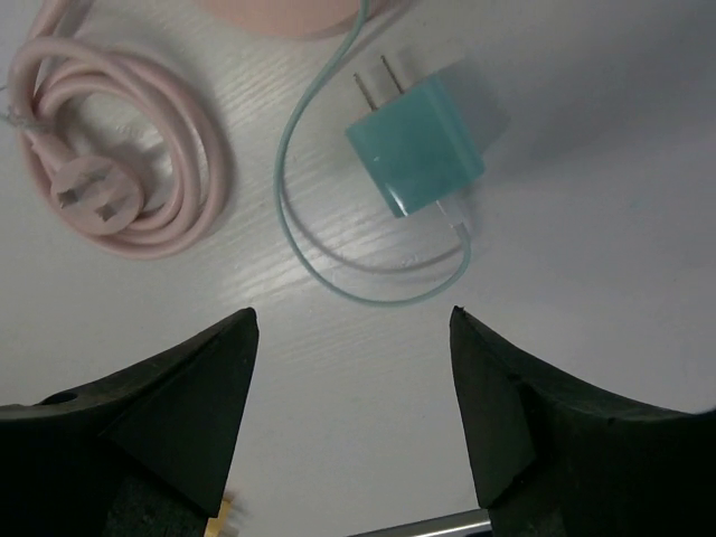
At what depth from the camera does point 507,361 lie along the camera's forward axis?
9.6 cm

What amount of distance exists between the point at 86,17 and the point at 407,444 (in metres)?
0.276

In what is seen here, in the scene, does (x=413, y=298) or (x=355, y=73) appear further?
(x=413, y=298)

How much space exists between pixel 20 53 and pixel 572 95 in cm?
22.1

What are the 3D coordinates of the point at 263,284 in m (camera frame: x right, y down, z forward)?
(-0.055, 0.010, 0.235)

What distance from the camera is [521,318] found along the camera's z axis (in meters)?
0.225

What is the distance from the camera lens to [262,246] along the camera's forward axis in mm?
224

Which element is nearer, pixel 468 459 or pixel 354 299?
pixel 354 299

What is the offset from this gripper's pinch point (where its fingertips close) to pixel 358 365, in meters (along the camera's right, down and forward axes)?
(0.001, 0.038, 0.102)

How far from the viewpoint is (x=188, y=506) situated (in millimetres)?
95

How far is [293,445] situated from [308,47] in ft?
0.779

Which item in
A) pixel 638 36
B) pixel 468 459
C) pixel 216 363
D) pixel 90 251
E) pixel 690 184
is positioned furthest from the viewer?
pixel 468 459

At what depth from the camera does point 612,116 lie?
0.177 m

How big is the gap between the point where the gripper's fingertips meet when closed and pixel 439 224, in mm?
80

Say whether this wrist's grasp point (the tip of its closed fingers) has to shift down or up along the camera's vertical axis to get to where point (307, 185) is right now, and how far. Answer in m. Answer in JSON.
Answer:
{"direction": "up", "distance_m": 0.057}

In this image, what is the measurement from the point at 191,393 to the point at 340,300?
139 mm

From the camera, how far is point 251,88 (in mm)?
190

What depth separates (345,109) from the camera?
0.189 metres

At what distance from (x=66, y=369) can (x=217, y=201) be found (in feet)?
0.577

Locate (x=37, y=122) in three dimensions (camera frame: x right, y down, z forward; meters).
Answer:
(-0.145, -0.063, 0.192)

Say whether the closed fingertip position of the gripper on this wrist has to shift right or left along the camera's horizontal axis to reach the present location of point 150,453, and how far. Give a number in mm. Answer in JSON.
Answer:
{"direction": "left", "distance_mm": 34}

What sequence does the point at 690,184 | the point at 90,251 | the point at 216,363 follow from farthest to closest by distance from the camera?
the point at 90,251 → the point at 690,184 → the point at 216,363

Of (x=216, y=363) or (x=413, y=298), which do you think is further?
(x=413, y=298)

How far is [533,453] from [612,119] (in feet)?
0.517

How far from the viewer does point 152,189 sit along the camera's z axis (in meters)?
0.215

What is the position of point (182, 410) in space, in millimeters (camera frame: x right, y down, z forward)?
(-39, 30, 92)

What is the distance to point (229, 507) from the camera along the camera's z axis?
0.330 m
